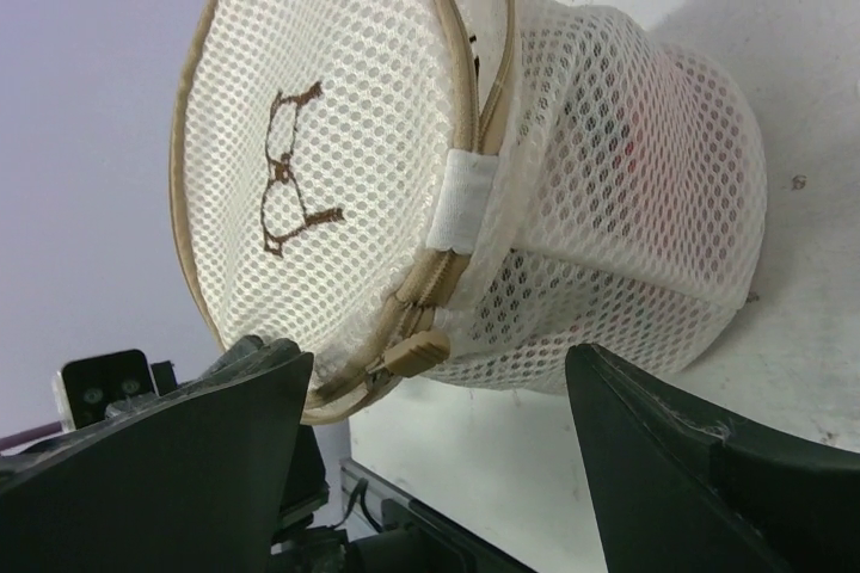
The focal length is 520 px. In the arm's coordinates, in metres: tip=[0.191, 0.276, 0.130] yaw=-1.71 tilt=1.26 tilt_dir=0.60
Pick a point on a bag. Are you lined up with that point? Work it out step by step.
Bag: pixel (470, 179)
Spot straight below the gripper: (462, 346)
Offset right in the picture ≈ 0.031 m
Offset up in the picture ≈ 0.045 m
Picture right, in the arm's axes = (cos(yaw), sin(yaw)) = (cos(-1.71), sin(-1.71)) = (-0.139, -0.990)
Picture up, in the arm's axes = (-sin(yaw), cos(yaw)) = (0.990, -0.139)
Move = offset right * picture right + offset up * picture up = 0.031 * (-0.139, -0.990) + 0.045 * (0.990, -0.139) = (0.040, -0.037) m
New position = tip + move = (0.191, 0.276) + (0.040, -0.037) = (0.231, 0.239) m
Distance to move = sqrt(0.040^2 + (-0.037)^2) = 0.054 m
Lined up (within 0.02 m)? 0.054 >= 0.02, so no
